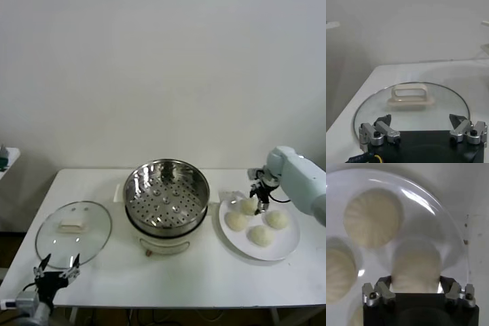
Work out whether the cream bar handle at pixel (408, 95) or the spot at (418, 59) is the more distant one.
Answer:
spot at (418, 59)
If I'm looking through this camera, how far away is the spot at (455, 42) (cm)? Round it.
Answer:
63
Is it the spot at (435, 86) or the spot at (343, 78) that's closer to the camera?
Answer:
spot at (435, 86)
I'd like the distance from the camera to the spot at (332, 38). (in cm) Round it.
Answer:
68
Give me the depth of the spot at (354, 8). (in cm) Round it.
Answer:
61
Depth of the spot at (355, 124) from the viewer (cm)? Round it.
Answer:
34
